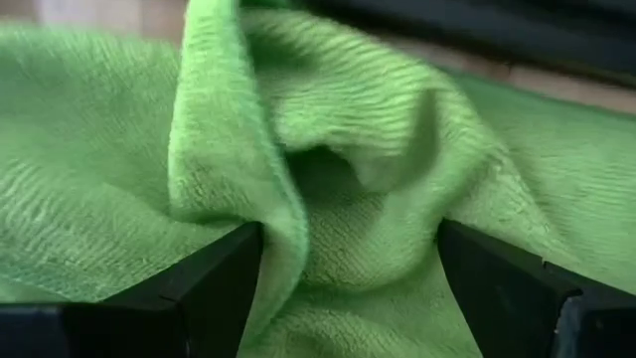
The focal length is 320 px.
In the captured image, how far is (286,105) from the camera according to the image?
8.9 cm

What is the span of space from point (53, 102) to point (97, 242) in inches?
1.73

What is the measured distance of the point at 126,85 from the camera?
9.6 centimetres

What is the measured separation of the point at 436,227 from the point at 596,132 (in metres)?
0.063

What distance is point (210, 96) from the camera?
3.35 inches

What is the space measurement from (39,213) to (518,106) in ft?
0.477

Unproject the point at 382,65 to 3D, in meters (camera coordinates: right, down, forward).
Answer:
(0.015, -0.030, 0.086)

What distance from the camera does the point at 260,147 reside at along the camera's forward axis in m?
0.087

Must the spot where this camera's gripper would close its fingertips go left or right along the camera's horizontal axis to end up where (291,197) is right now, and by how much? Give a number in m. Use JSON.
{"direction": "left", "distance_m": 0.020}

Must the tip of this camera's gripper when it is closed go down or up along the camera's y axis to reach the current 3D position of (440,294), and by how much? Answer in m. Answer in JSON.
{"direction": "down", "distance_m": 0.020}

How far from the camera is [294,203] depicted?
0.092 metres

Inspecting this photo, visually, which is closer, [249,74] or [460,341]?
[249,74]

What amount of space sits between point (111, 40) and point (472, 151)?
110 millimetres

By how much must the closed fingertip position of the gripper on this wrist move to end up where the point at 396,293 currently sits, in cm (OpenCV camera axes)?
(1.3, 2.0, -0.2)

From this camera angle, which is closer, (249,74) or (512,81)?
(249,74)

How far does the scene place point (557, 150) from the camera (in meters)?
0.106

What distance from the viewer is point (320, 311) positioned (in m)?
0.102

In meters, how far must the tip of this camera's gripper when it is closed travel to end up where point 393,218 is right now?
0.015

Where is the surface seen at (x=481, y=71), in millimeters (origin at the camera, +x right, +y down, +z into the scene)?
(51, -35, 103)

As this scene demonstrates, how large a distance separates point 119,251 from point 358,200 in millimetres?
71

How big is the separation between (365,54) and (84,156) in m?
0.087

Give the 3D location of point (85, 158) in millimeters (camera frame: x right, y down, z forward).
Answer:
(-72, -6, 95)

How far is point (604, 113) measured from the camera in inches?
4.16

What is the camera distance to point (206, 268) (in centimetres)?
7.1
